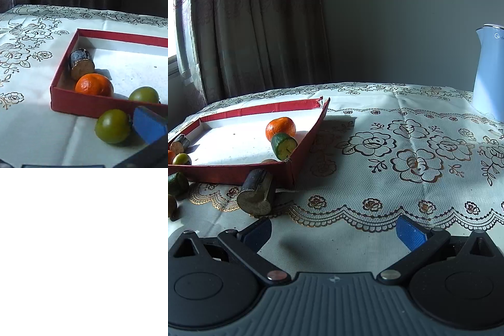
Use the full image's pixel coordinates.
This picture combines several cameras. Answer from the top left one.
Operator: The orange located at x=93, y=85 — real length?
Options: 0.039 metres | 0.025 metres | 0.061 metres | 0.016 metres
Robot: 0.039 metres
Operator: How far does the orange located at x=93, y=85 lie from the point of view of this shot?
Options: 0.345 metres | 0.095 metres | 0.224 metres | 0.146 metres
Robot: 0.224 metres
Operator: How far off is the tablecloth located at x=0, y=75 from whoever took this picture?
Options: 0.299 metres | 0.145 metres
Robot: 0.299 metres
